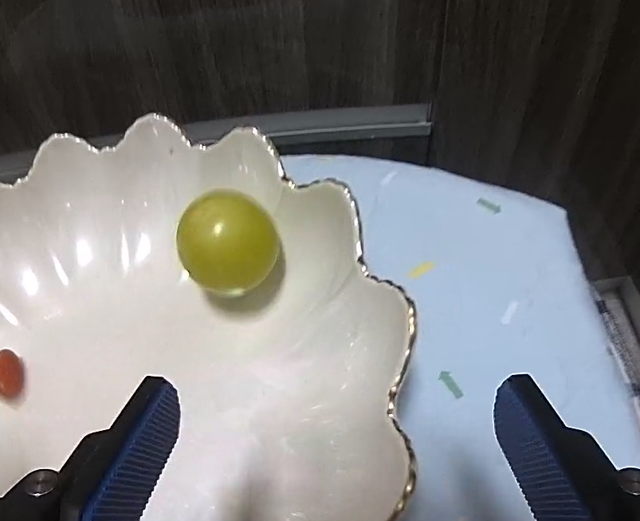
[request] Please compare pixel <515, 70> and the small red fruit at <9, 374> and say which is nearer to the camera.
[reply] small red fruit at <9, 374>
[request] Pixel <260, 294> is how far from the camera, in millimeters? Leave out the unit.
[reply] 248
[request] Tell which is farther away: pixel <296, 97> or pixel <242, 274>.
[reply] pixel <296, 97>
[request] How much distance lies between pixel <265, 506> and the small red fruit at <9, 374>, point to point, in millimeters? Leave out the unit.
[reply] 155
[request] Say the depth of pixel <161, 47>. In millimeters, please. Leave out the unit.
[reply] 385
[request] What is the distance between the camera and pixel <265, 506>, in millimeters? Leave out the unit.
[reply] 190
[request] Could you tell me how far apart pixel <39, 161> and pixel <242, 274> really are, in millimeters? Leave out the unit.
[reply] 150
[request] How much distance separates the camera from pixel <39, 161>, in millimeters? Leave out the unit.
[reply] 254
